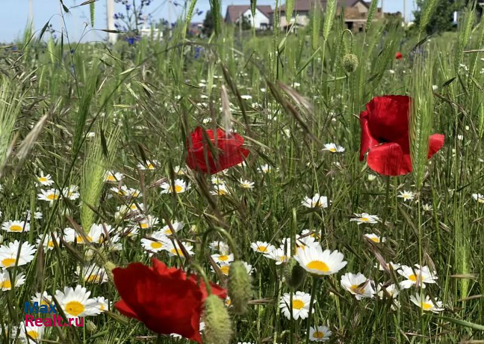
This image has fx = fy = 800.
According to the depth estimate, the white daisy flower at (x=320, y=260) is 62.0 cm from the camera.
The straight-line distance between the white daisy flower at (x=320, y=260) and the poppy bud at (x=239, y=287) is 16.4 cm.
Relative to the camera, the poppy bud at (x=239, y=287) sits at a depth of 46.9 cm.
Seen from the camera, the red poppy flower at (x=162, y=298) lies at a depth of 48.2 cm.
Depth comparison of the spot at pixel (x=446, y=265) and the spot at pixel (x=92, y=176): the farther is the spot at pixel (x=446, y=265).
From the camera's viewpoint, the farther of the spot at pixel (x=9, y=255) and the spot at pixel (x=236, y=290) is the spot at pixel (x=9, y=255).
